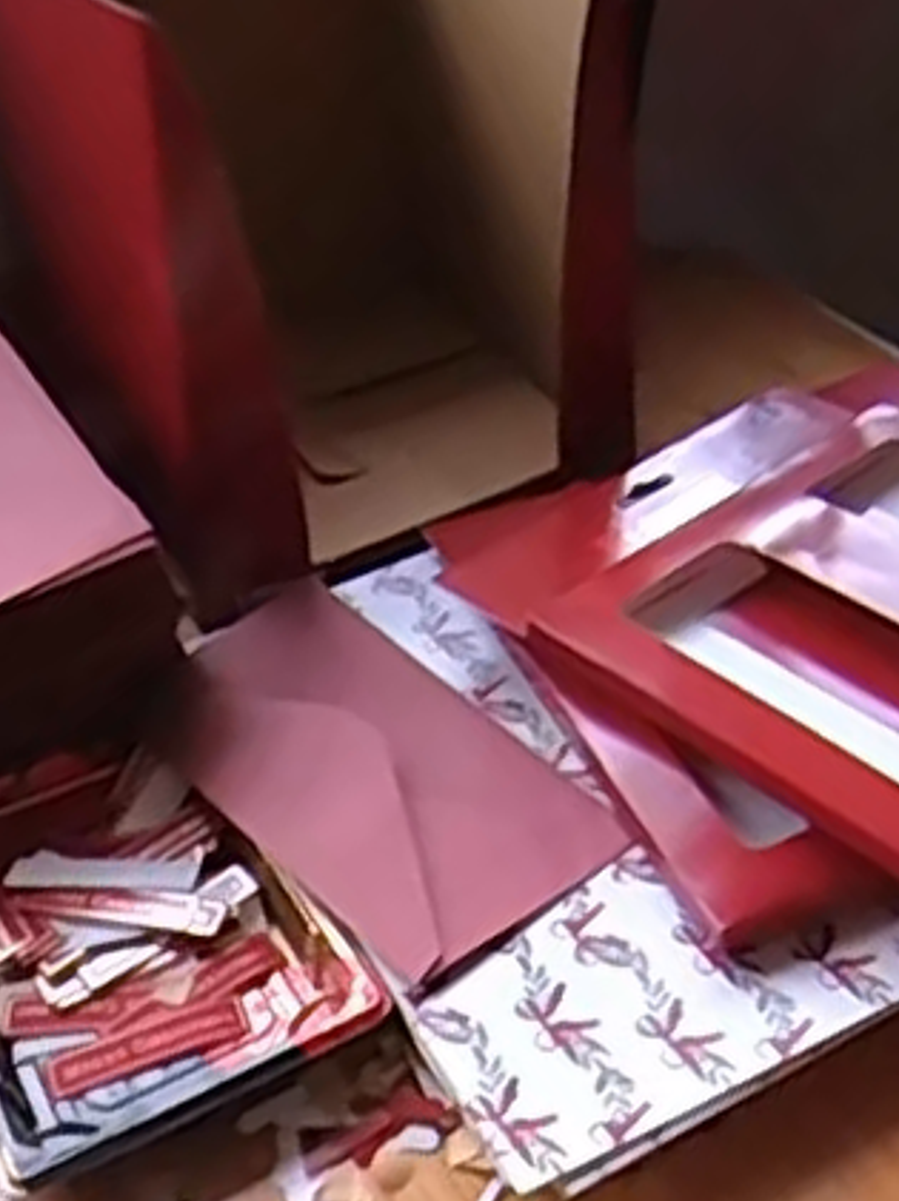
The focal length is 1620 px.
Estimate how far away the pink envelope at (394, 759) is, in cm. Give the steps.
Edge pixels: (223, 628), (528, 918)
True size ≈ 13.9 cm
Apparent size = √((528 − 223)² + (918 − 628)²) = 421 px
Distance from the camera = focal length × true size / apparent size = 1620 × 13.9 / 421 = 53.5 cm
